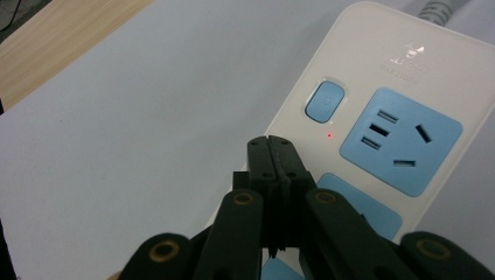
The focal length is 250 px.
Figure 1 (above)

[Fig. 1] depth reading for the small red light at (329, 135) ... 10.7 cm.
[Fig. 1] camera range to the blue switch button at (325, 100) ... 11.0 cm.
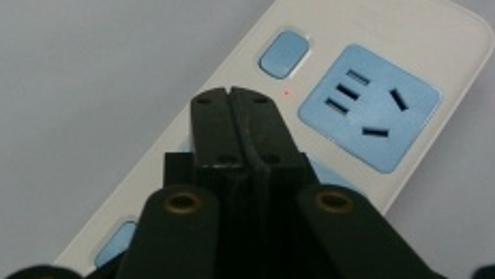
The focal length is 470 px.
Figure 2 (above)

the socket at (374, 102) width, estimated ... 3.4 cm.
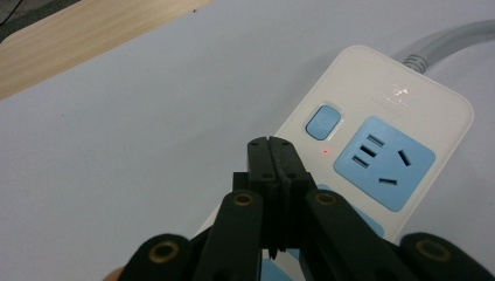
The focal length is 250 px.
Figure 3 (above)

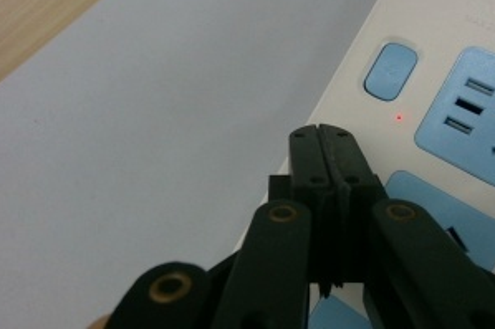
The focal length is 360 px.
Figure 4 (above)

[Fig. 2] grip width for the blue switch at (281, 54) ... 1.2 cm.
